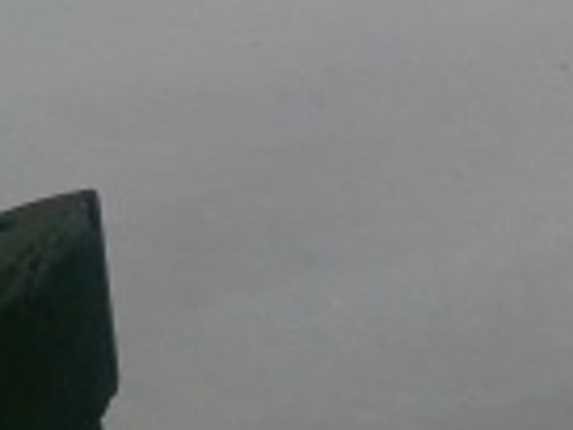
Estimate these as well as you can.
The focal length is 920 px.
The camera is separated from the white tabletop located at column 406, row 31 by 0.165 m.
Taking depth into account, the white tabletop located at column 406, row 31 and the spot at pixel column 330, row 217 are 0.042 m apart.
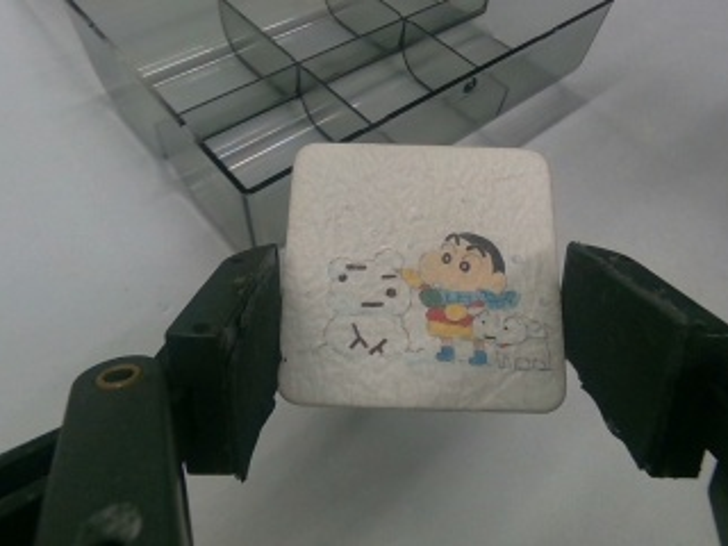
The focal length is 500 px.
The camera is separated from the box located at column 344, row 78 by 0.224 m.
Taking depth into account, the spot at pixel column 237, row 187 and the table located at column 28, row 228 are 0.096 m apart.
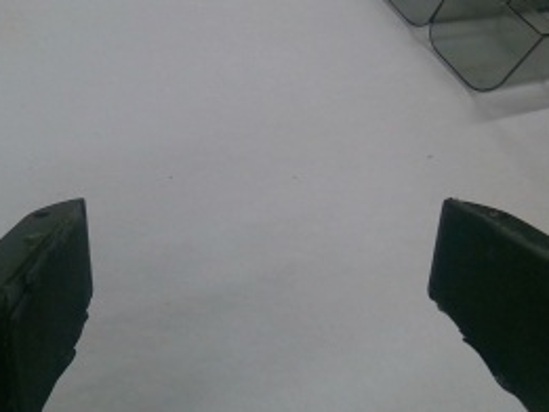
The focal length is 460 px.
The camera is separated from the spot at pixel column 489, row 139 by 0.257 m.
Taking depth into account, the spot at pixel column 196, row 114 and the spot at pixel column 268, row 127 are 0.034 m apart.
